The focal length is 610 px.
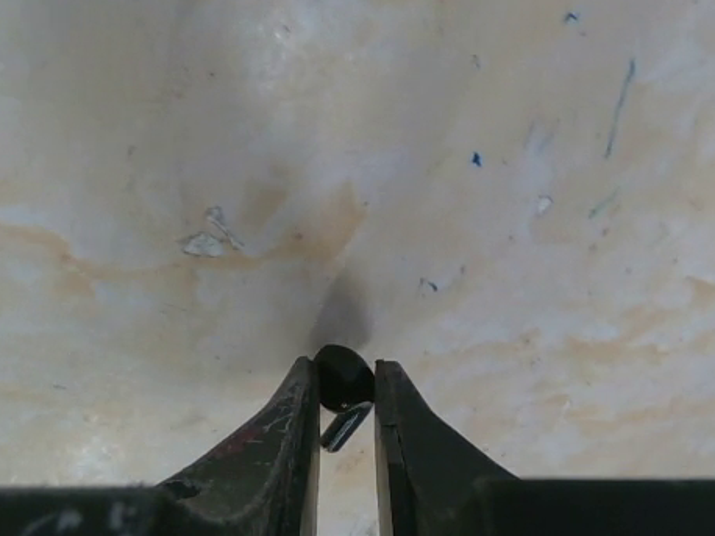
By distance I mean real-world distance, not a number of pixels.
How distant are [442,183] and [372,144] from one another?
0.021 m

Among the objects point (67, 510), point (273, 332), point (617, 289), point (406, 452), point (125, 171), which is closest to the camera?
point (67, 510)

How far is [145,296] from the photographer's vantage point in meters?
0.130

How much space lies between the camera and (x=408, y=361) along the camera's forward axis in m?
0.168

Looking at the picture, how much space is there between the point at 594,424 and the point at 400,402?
0.137 m

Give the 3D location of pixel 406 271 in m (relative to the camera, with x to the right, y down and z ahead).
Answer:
(0.012, 0.001, 0.151)

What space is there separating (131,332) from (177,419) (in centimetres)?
2.9

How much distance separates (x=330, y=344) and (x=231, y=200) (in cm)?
4.8

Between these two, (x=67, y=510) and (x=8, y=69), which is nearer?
(x=67, y=510)

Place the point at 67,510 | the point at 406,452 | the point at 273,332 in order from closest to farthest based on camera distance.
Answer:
1. the point at 67,510
2. the point at 406,452
3. the point at 273,332

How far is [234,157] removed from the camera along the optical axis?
0.121m

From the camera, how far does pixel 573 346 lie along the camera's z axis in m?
0.190

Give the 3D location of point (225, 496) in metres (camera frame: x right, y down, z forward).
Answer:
(-0.015, 0.026, 0.070)

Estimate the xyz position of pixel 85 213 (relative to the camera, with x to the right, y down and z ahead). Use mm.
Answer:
(-51, -10, 117)

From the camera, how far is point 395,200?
139 mm

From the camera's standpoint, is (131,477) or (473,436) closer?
(131,477)

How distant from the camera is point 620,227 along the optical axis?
0.169 meters

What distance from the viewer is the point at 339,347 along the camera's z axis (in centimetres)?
15.4

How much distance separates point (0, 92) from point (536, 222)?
0.393ft

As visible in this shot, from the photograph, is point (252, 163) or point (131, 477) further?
point (131, 477)

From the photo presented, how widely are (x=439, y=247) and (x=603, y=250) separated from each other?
54 mm

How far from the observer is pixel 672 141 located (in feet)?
0.520

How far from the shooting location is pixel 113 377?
0.452 ft
